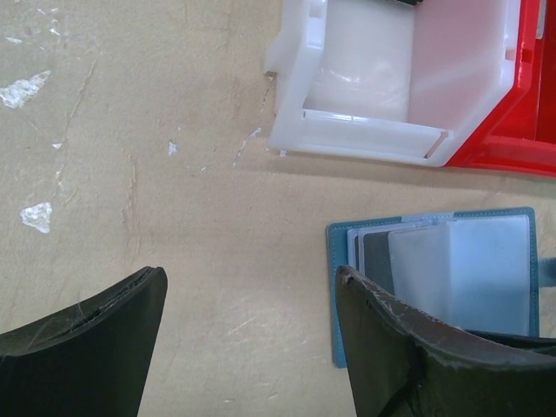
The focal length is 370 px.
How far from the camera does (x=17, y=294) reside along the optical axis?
0.205 meters

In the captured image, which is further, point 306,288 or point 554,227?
point 554,227

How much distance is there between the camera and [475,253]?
281 millimetres

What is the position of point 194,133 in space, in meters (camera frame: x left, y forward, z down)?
(0.052, 0.230, -0.046)

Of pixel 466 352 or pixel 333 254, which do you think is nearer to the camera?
pixel 466 352

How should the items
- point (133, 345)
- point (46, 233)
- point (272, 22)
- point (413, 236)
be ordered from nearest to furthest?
point (133, 345) → point (46, 233) → point (272, 22) → point (413, 236)

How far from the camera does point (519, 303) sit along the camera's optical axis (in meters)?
0.286

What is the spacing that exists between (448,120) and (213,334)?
0.200 meters

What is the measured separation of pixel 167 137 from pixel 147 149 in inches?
0.55

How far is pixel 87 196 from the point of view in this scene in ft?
0.702

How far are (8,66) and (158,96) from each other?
8.0cm

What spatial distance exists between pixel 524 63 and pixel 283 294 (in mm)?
192

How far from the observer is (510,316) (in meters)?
0.285

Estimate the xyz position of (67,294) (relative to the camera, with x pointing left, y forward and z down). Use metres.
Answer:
(0.123, 0.213, 0.050)

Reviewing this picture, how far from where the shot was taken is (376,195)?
269 millimetres

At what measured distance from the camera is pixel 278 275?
250 millimetres

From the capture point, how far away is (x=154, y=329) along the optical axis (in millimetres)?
133
